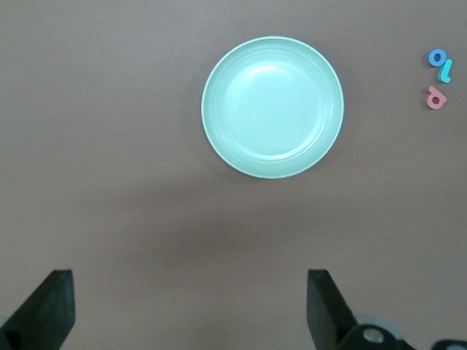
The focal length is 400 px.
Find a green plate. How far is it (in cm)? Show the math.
Location: (273, 93)
Opposite edges: (209, 76), (336, 139)
Span in pixels = √((336 - 209)² + (139 - 76)²) = 142 px
Real span ≈ 19.7 cm
Depth = focal length × real span / span in pixels = 400 × 19.7 / 142 = 55.5 cm
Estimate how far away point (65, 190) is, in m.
0.58
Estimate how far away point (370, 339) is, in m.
0.10
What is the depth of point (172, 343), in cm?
60.8
